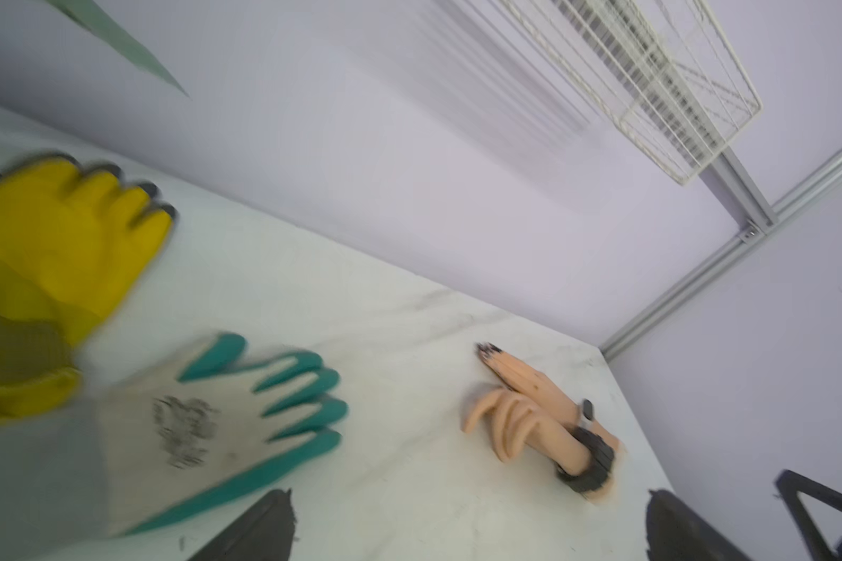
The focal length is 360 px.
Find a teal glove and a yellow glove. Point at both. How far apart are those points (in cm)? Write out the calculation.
Teal glove: pixel (207, 428), depth ≈ 24.6 cm
Yellow glove: pixel (69, 234), depth ≈ 26.2 cm
Difference in the image plane ≈ 17.1 cm
Depth difference = 26.2 − 24.6 = 1.6 cm
Total distance = √(difference in the image plane² + depth difference²) = √(17.1² + 1.6²) = 17.2 cm
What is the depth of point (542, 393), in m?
0.498
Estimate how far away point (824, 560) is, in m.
0.255
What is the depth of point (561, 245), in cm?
62.1
